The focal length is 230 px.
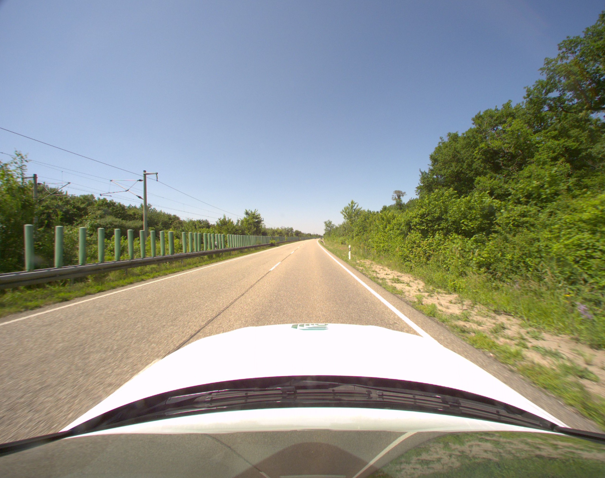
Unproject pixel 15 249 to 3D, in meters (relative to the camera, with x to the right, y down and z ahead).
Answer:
(-9.99, 0.40, 7.76)

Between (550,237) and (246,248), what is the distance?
81.8 feet

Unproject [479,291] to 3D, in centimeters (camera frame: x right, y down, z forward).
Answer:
(483, 149, 634)

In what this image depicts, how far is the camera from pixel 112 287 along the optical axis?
703 cm

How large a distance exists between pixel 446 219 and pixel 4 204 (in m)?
16.3

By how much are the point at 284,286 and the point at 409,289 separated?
393 centimetres

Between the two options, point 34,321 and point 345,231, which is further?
point 345,231

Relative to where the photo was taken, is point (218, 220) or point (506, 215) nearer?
point (506, 215)

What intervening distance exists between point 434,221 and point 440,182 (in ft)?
82.8

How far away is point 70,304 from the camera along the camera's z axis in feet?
17.4

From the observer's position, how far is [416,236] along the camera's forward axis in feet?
39.6

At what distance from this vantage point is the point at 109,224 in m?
40.2

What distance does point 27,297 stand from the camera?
5.56 m

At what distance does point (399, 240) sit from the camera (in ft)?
47.1

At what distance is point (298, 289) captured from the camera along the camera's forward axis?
21.7 feet

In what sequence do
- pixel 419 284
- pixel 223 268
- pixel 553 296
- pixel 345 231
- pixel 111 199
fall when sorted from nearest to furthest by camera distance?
pixel 553 296
pixel 419 284
pixel 223 268
pixel 345 231
pixel 111 199

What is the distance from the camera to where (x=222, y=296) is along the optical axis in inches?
227

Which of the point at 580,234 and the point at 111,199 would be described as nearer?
the point at 580,234

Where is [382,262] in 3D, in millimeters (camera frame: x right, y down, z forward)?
(4803, 1569, 14313)

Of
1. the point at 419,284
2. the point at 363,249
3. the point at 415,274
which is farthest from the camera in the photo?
the point at 363,249

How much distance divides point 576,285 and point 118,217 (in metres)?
60.6

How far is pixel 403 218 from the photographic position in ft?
47.7

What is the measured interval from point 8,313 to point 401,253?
14139 millimetres
